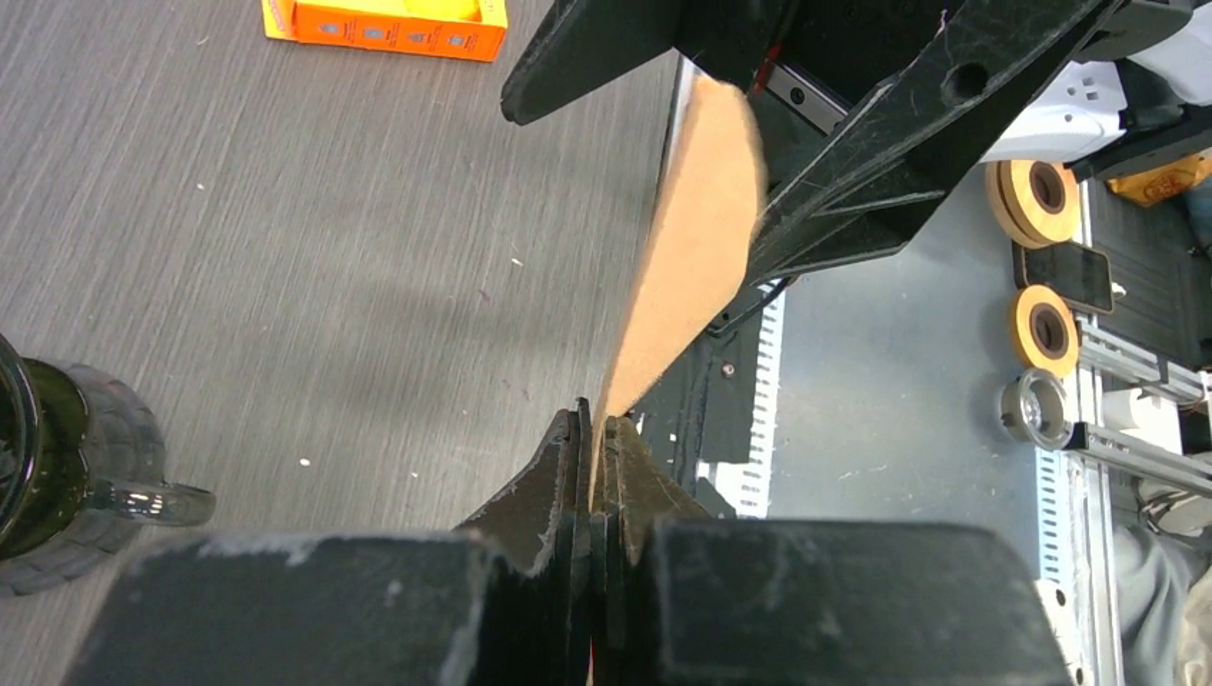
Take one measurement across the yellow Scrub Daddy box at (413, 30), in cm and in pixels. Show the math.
Physical size: about 15.4 cm
Endpoints: (265, 30), (505, 30)
Size in pixels = 505 - 265 = 240 px
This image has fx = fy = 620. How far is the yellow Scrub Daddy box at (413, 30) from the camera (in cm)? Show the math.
Depth = focal length * physical size / size in pixels = 620 * 15.4 / 240 = 39.8 cm
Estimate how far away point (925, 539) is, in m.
0.034
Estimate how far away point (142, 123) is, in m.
0.355
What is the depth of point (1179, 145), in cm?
39.7
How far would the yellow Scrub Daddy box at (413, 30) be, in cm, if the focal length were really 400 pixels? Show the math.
Depth = focal length * physical size / size in pixels = 400 * 15.4 / 240 = 25.7 cm
